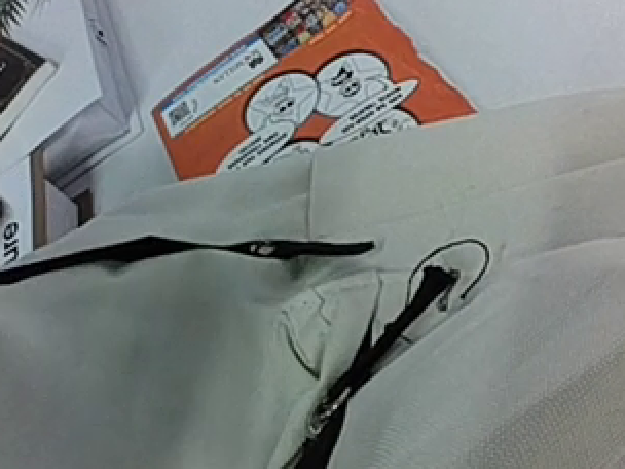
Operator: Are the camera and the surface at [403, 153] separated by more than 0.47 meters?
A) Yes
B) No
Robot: B
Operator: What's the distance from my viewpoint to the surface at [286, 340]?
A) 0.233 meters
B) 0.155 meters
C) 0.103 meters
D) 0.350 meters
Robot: A
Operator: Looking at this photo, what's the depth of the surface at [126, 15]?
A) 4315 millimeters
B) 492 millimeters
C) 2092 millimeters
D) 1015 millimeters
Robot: B
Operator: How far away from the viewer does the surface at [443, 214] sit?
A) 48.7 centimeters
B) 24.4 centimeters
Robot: B
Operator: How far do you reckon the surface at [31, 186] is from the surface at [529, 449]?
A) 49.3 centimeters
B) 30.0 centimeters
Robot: B
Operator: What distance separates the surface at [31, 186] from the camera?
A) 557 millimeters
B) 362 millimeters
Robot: B
